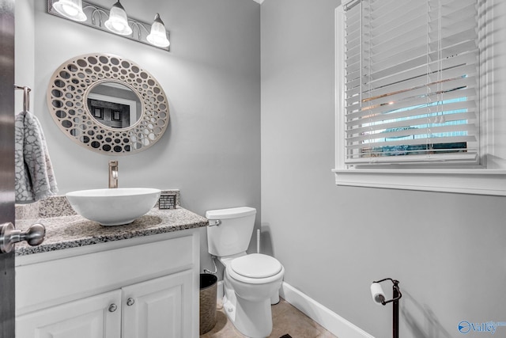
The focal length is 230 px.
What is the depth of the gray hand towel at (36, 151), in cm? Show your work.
Opposite edges: (29, 111), (33, 202)
Actual size ≈ 34.2 cm
Size in the image = √((33 − 29)² + (202 − 111)²) = 91 px
Distance = focal length × actual size / size in the image = 230 × 34.2 / 91 = 86.4 cm
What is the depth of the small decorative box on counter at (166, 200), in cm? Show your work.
Opposite edges: (158, 201), (176, 201)
Actual size ≈ 12.6 cm
Size in the image = 176 − 158 = 18 px
Distance = focal length × actual size / size in the image = 230 × 12.6 / 18 = 161.0 cm
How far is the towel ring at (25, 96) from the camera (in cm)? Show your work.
Opposite edges: (16, 85), (26, 112)
Actual size ≈ 10.8 cm
Size in the image = √((26 − 16)² + (112 − 85)²) = 29 px
Distance = focal length × actual size / size in the image = 230 × 10.8 / 29 = 85.7 cm
